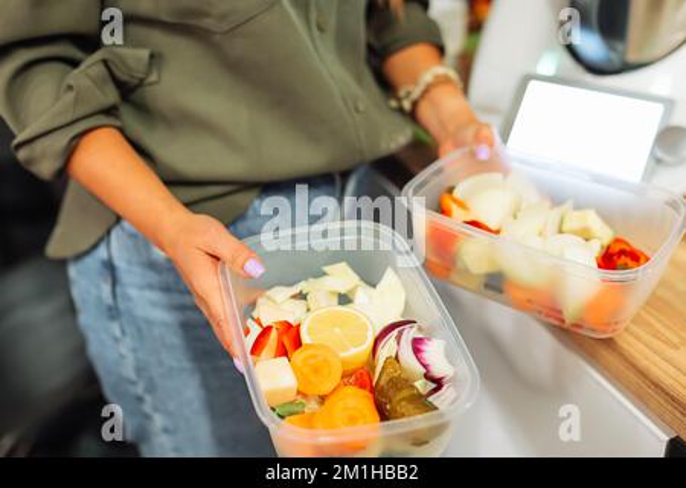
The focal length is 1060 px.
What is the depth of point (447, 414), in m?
0.720
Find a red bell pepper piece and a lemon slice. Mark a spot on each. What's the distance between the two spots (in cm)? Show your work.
Red bell pepper piece: pixel (621, 256), depth ≈ 82.5 cm
Lemon slice: pixel (340, 334), depth ≈ 78.5 cm
Difference across the image ≈ 22.7 cm
Depth difference = 82.5 − 78.5 = 4.0 cm
Straight-line distance = √(difference across the image² + depth difference²) = √(22.7² + 4.0²) = 23.0 cm
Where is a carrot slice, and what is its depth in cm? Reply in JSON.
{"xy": [346, 409], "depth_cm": 71.9}
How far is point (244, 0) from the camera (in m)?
0.871
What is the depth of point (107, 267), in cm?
98.2
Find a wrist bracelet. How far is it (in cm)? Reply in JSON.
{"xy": [423, 87], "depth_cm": 104.3}
